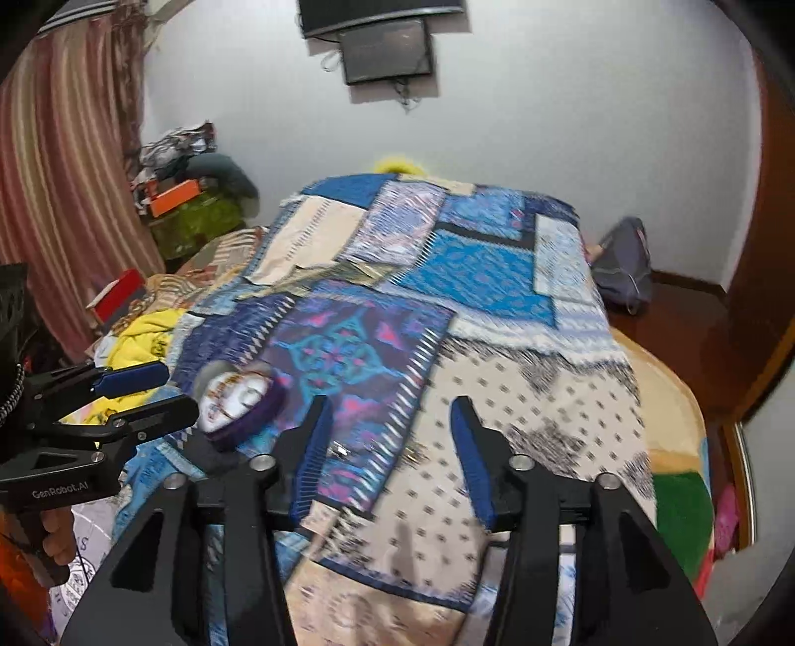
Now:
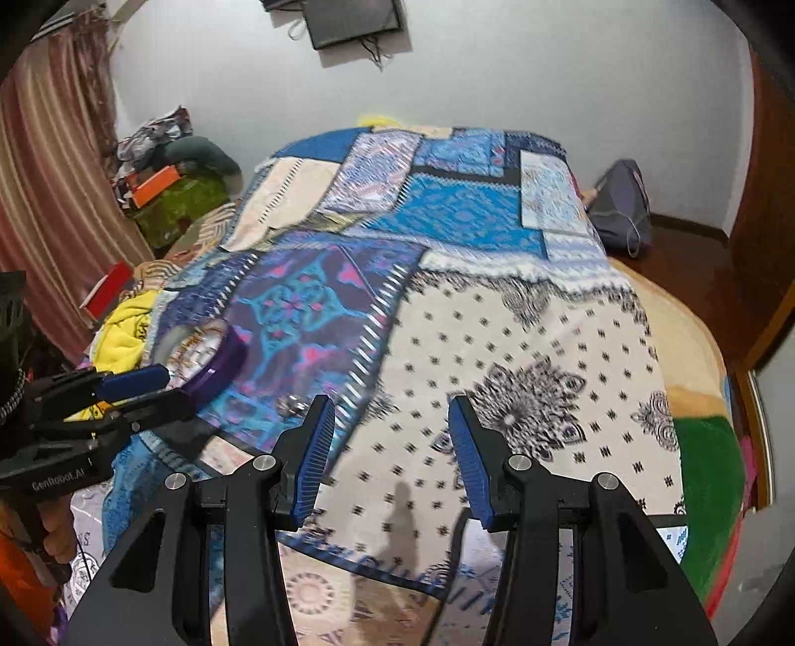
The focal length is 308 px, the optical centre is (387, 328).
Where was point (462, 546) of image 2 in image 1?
[485, 568]
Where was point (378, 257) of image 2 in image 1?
[412, 320]
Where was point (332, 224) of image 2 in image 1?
[363, 276]
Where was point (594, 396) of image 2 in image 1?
[590, 455]
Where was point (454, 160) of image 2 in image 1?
[475, 220]
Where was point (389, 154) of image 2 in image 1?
[414, 206]
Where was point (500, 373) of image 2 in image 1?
[515, 433]
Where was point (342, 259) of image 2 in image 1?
[379, 318]
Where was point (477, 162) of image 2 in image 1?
[496, 223]
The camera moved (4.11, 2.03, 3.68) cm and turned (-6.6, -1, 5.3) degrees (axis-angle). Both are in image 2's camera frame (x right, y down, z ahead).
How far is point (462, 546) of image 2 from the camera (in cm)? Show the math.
Match in image 1: (485, 568)
Lens distortion: too large to triangulate
Depth: about 12.5 cm
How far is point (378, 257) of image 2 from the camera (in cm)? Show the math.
Match in image 1: (412, 320)
Lens distortion: small
Without the rotation = (412, 320) rotated by (6.6, 1, -5.3) degrees = (415, 282)
Shift in x = 415 - 378 = 37 px
Pixels from centre = 415 - 387 = 28 px
Depth = (focal length * move right - pixels from centre * move ahead) / shift = (308 * 4.11 - 28 * 3.68) / 37 = (1265.88 - 103.04) / 37 = 1162.84 / 37 = 31.4 cm
